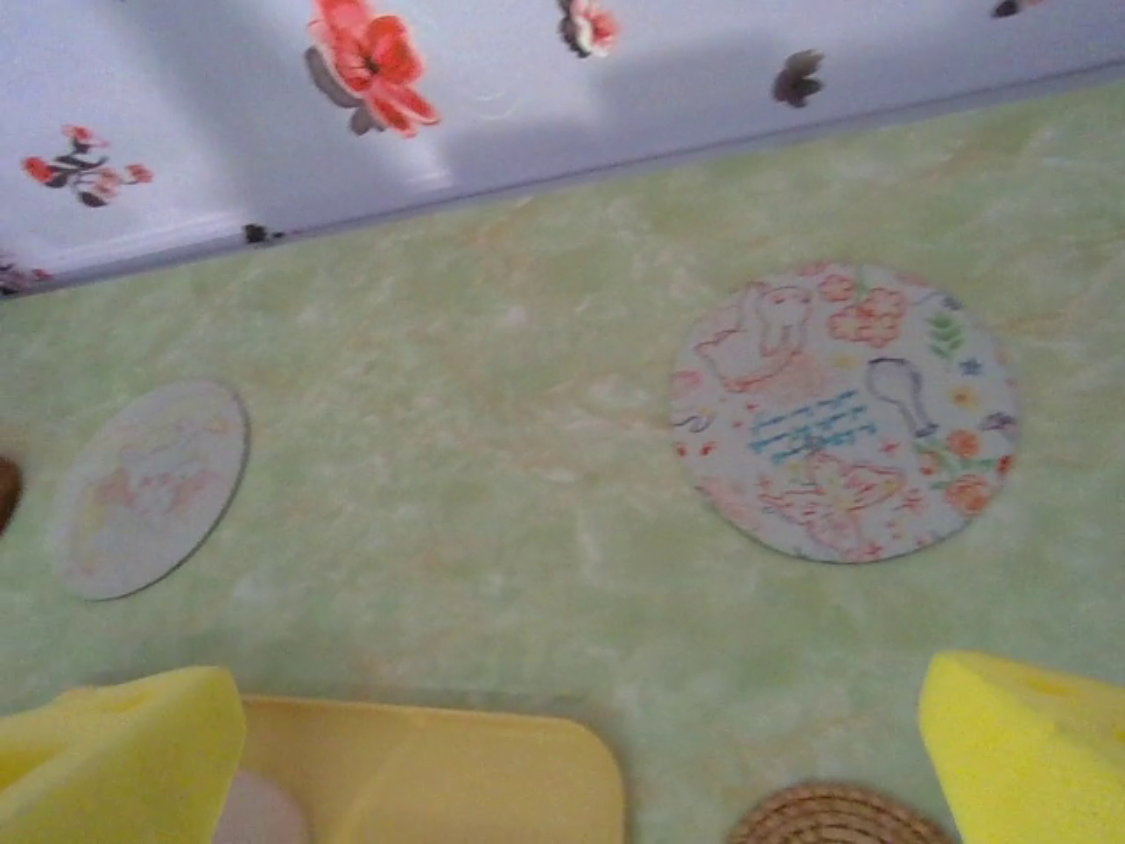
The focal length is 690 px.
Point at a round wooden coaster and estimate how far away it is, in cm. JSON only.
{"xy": [814, 813], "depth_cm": 28.3}
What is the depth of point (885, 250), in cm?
40.1
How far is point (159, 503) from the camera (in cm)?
49.5
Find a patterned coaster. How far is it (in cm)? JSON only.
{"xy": [846, 412], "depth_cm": 36.2}
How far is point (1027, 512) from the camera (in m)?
0.312
